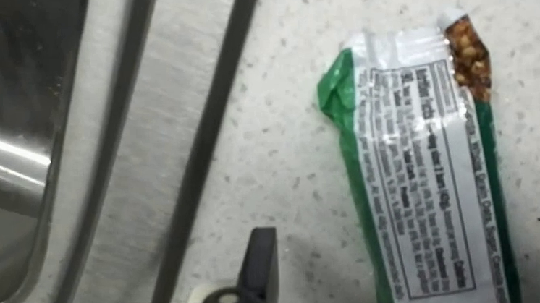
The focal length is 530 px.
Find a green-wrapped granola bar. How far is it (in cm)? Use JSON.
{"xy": [431, 185], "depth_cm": 14.2}
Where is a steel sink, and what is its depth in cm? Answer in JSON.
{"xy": [171, 77], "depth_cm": 16.2}
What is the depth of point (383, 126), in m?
0.14
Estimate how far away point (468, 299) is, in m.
0.15
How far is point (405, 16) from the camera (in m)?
0.15
